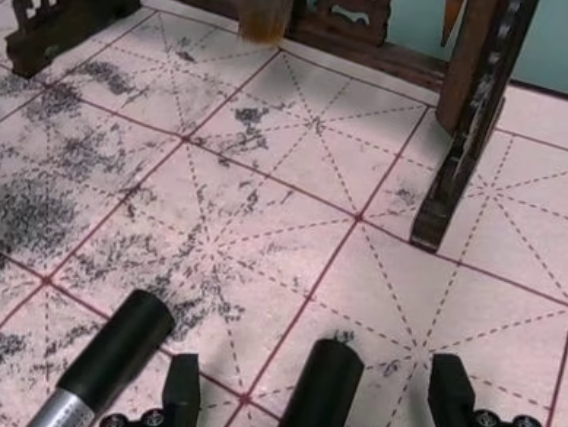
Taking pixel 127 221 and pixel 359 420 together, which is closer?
pixel 359 420

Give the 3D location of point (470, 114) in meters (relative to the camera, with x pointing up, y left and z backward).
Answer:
(0.039, -0.073, -0.223)

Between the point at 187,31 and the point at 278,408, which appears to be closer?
the point at 278,408

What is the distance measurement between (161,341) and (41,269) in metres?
0.067

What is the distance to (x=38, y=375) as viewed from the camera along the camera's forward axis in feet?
0.718

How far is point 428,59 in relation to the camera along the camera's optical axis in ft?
0.842

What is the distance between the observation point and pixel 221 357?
225 millimetres

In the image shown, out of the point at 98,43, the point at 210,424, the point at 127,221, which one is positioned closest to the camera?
the point at 210,424

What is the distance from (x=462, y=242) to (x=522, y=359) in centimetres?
5.9

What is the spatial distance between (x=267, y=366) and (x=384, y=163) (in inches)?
4.96

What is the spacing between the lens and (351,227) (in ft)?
0.878

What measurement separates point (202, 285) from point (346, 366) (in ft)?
0.241

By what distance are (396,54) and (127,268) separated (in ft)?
0.503

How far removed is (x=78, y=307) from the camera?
23.8 cm

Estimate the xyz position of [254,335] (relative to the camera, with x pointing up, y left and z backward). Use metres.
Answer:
(-0.049, 0.012, -0.231)

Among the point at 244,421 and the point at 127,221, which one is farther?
the point at 127,221

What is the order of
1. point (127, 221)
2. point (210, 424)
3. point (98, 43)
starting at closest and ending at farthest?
point (210, 424)
point (127, 221)
point (98, 43)

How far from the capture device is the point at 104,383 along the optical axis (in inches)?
8.00

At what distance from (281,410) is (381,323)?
0.178 feet

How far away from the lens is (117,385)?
0.682 ft

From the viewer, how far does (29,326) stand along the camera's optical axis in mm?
232

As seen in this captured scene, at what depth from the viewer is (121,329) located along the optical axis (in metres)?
0.213

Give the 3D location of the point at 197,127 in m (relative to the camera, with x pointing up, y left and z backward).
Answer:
(0.046, 0.046, -0.309)
